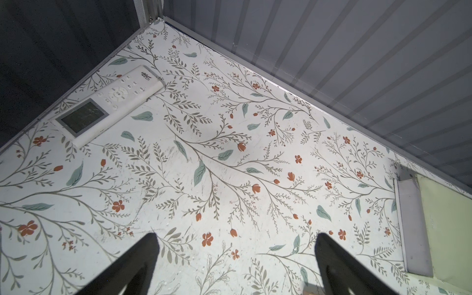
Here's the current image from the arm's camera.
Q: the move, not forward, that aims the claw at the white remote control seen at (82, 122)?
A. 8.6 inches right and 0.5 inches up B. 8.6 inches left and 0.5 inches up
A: B
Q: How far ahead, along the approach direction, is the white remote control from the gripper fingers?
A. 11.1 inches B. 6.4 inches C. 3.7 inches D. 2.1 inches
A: B
